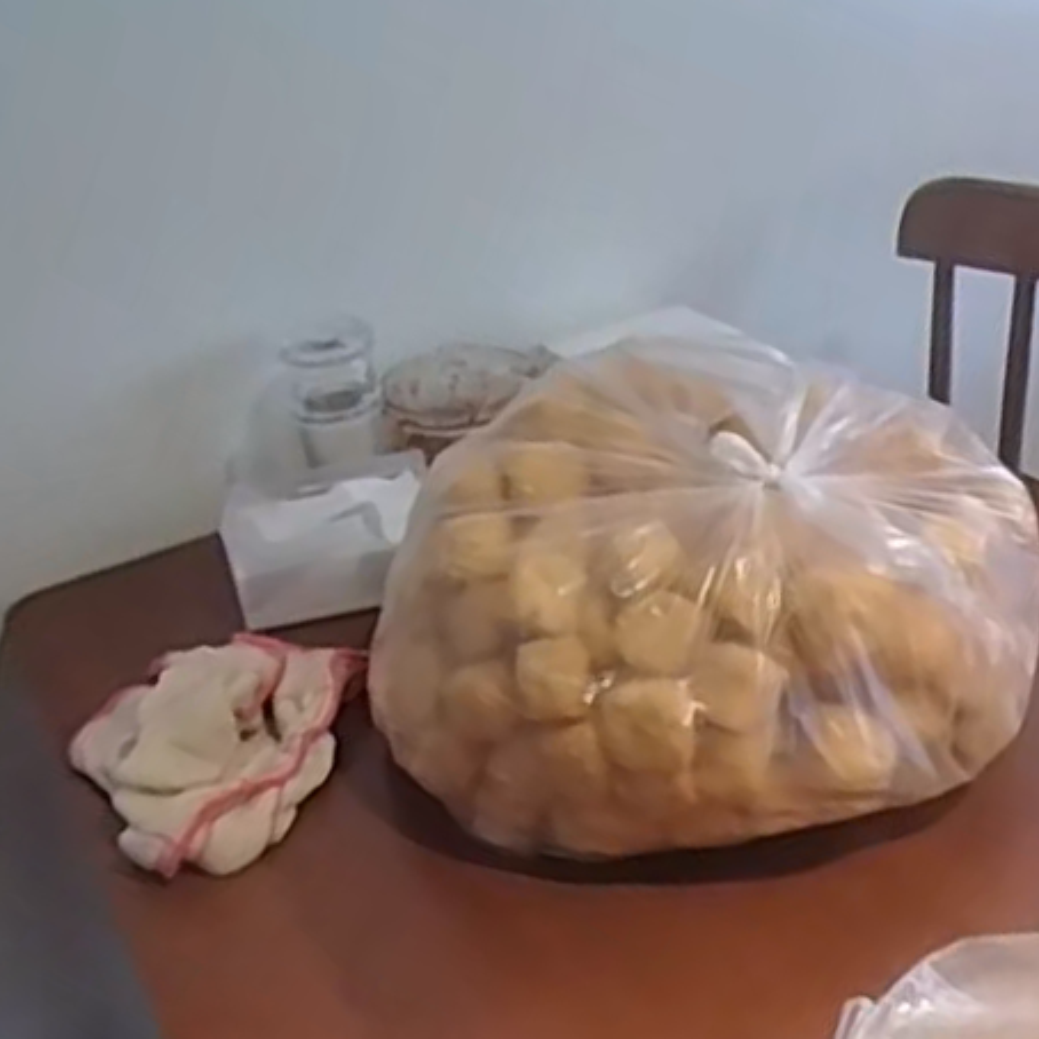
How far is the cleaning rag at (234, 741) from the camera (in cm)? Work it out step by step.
Edge pixels: (68, 754), (336, 754)
Physical size ≈ 13.1 cm
Size in the image = 336 − 68 = 268 px
Focal length ≈ 1350 px
Depth = focal length × physical size / size in the image = 1350 × 13.1 / 268 = 66.0 cm
